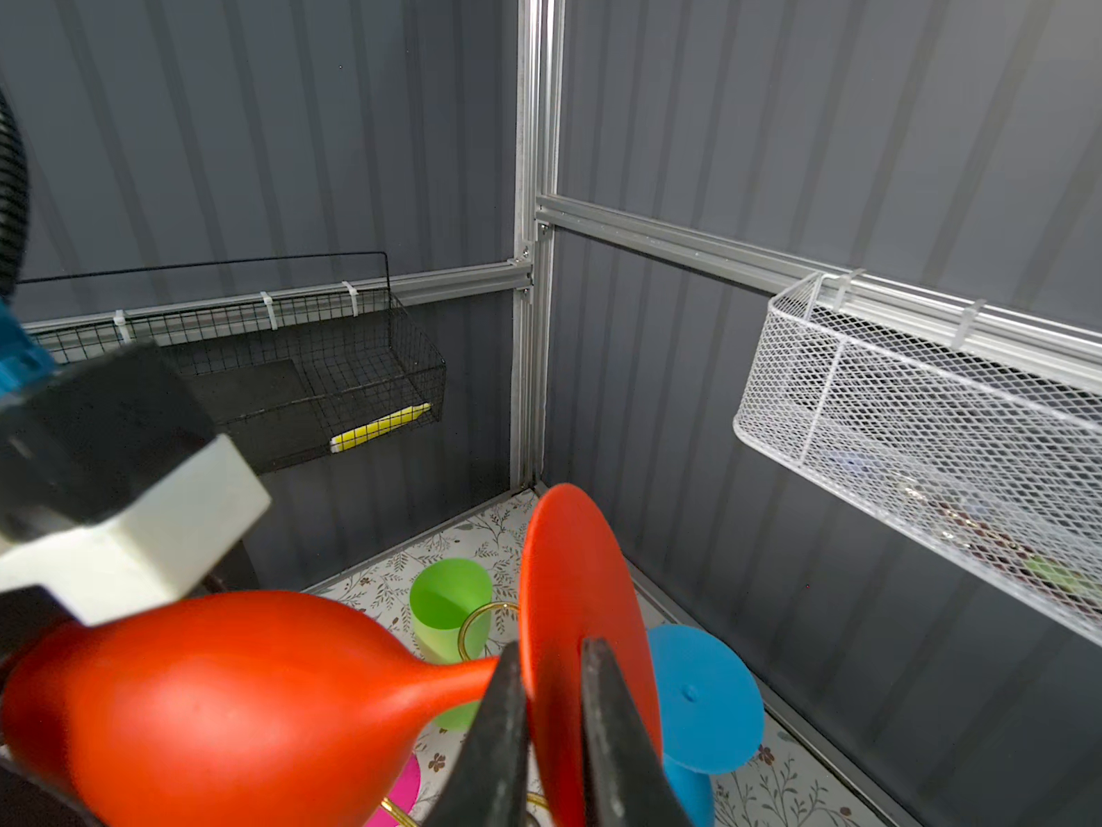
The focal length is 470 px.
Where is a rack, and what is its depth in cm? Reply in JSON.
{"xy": [1084, 498], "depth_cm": 26.1}
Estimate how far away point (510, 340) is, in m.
0.785
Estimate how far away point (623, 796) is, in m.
0.061
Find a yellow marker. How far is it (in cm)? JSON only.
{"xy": [408, 414], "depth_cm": 53.7}
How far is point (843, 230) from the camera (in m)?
0.408
